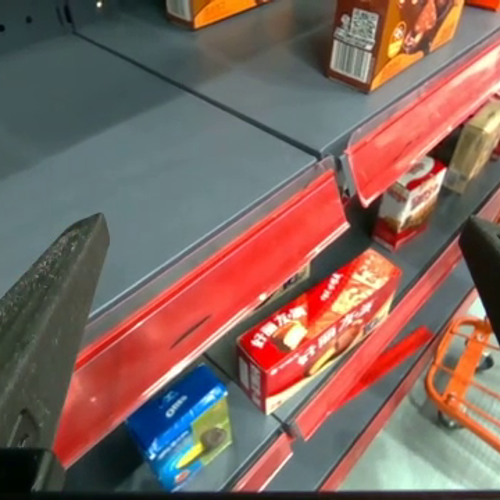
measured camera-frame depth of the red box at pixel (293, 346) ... 54.9 cm
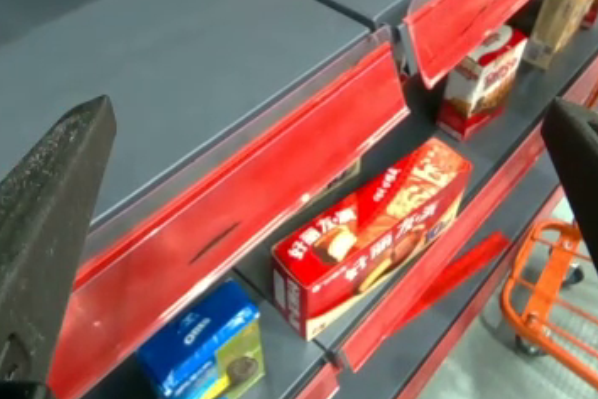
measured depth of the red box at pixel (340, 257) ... 54.7 cm
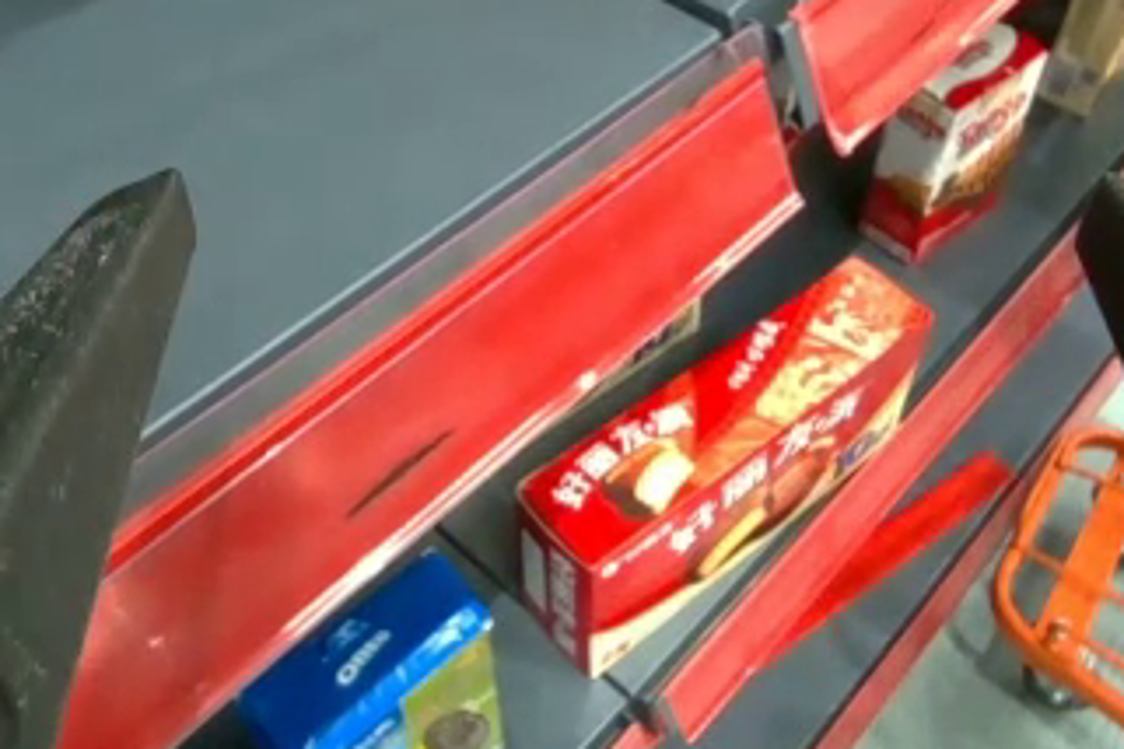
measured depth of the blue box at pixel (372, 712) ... 45.9 cm
